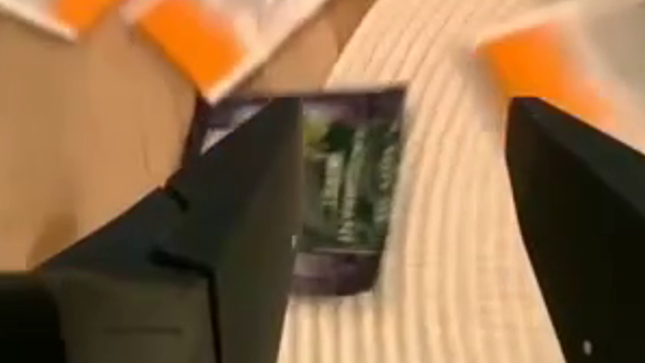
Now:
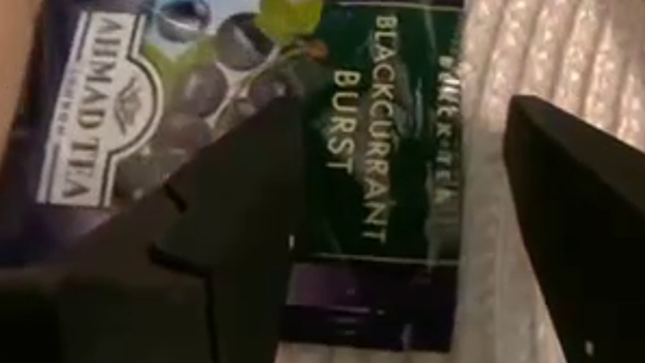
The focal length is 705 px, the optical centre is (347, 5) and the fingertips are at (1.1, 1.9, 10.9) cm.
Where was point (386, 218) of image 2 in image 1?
[350, 230]
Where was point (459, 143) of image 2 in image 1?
[393, 192]
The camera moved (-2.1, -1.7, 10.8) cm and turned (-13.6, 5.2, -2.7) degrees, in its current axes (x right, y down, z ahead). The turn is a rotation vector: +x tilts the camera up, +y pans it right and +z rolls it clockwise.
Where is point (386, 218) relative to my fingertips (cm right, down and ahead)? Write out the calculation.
Match in image 1: (350, 230)
Lens distortion: small
Corrected for the turn = (350, 230) rotated by (13.6, -5.2, 2.7) degrees = (281, 54)
Disparity in y = 54 − 218 = -164 px
Pixels from centre = 54 − 5 = 49 px
Depth = (focal length × move down − pixels from centre × move ahead) ÷ disparity = (705 × (-1.7) − 49 × 10.8) ÷ (-164) = (-1198.5 − 529.2) ÷ (-164) = -1727.7 ÷ (-164) = 10.5 cm
Right of the camera = (x − centre x) × depth ÷ focal length = (386 − 347) × 10.5 ÷ 705 = 0.6 cm
Down from the camera = (y − centre y) × depth ÷ focal length = (218 − 5) × 10.5 ÷ 705 = 3.2 cm
Offset = (right, down, depth) − fingertips = (0.6, 3.2, 10.5) − (1.1, 1.9, 10.9) = (-0.5, 1.3, -0.4) cm
Between the fingers? maybe
